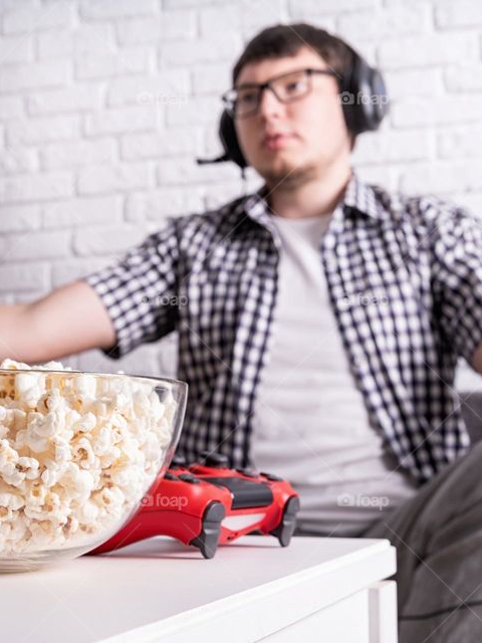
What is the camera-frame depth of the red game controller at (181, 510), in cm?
63.9
